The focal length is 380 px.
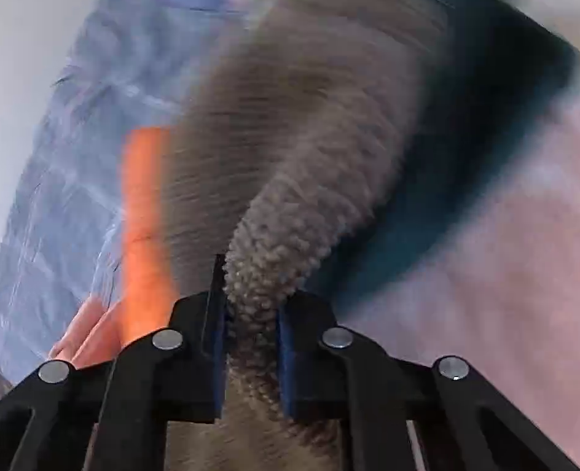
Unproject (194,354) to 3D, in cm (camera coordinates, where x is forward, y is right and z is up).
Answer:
(8.0, -2.1, -2.7)

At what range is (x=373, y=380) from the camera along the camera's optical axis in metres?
0.072

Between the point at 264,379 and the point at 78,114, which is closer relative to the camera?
the point at 264,379

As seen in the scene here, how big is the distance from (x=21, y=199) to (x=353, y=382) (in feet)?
4.092

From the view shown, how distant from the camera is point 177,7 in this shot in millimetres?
846

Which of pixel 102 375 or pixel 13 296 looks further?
pixel 13 296

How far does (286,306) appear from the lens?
3.90 inches

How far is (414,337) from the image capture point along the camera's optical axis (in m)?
0.188

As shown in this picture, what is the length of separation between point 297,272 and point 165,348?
4.0 centimetres

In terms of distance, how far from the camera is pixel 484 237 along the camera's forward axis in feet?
0.565

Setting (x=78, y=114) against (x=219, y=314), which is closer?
(x=219, y=314)

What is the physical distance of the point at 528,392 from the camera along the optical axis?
12.9 cm

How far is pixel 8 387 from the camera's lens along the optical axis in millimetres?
1099

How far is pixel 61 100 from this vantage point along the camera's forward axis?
91.2cm

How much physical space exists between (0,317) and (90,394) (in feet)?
4.643

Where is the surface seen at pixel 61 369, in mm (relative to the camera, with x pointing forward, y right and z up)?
(67, -47, -31)

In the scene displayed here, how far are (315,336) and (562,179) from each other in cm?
14.3
